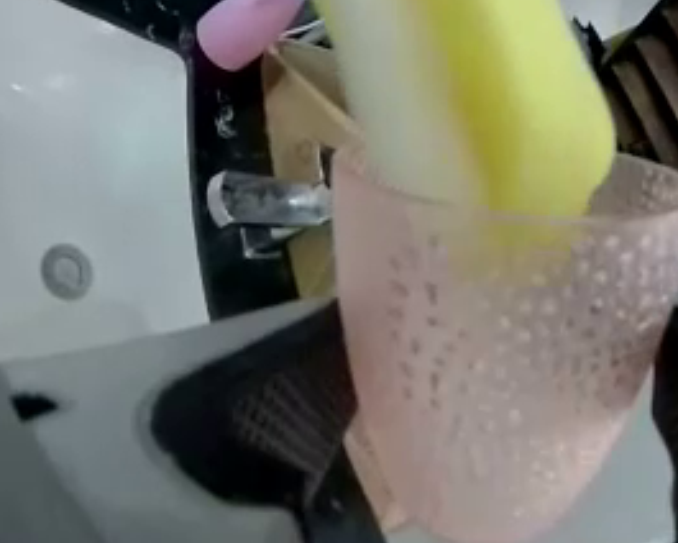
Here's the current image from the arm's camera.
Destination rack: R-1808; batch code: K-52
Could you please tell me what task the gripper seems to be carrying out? Handling a cup by a sink
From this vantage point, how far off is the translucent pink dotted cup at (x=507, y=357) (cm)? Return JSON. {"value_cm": 6.6}
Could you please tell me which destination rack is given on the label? R-1808
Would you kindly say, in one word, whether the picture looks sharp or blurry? Blurry
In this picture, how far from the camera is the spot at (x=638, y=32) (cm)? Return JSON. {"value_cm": 129.3}
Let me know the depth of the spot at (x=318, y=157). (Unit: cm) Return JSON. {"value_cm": 44.8}
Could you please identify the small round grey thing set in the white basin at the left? A sink drain
